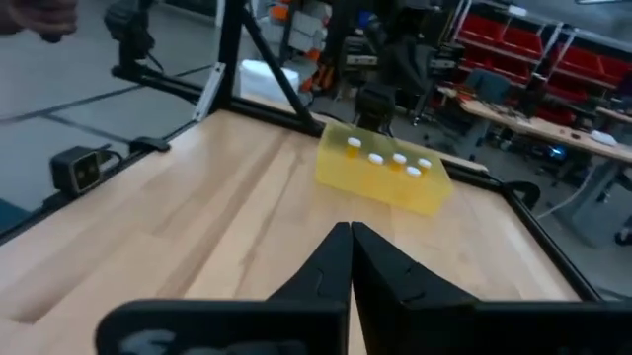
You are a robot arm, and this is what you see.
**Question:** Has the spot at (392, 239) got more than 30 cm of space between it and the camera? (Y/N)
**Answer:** Y

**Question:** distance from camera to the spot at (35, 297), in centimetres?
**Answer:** 27.5

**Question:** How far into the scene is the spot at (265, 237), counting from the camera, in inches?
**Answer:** 16.6

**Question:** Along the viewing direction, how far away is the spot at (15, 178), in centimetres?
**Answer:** 154.0

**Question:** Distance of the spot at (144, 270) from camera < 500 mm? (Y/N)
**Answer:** Y

